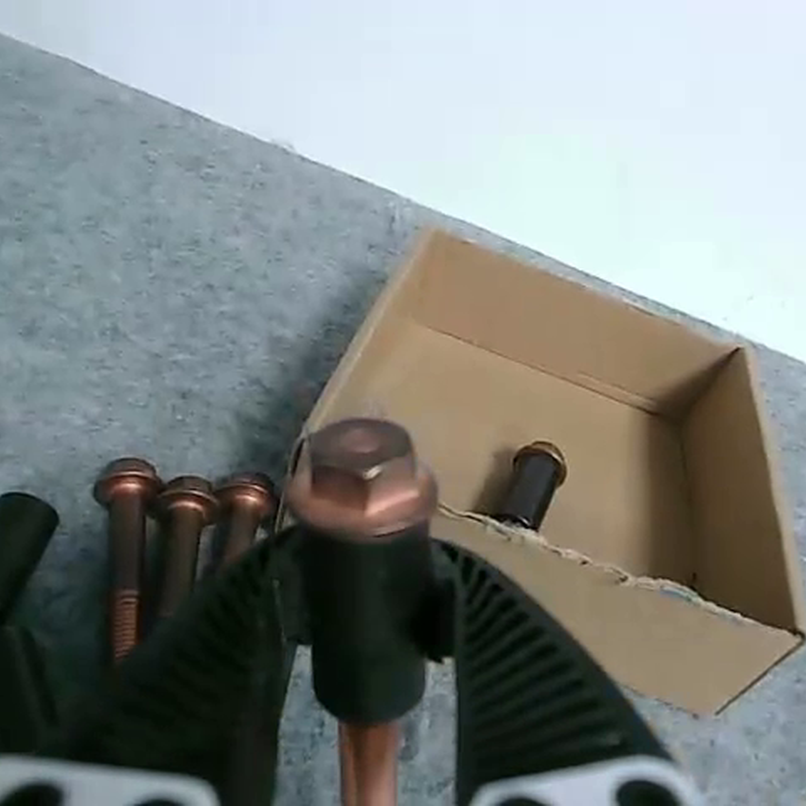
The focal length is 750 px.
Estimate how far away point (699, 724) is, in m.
0.242
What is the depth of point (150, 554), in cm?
22.8
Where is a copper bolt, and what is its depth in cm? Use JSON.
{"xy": [125, 487], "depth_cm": 23.3}
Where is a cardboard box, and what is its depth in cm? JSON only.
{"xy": [665, 558], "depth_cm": 29.3}
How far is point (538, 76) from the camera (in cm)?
40.5
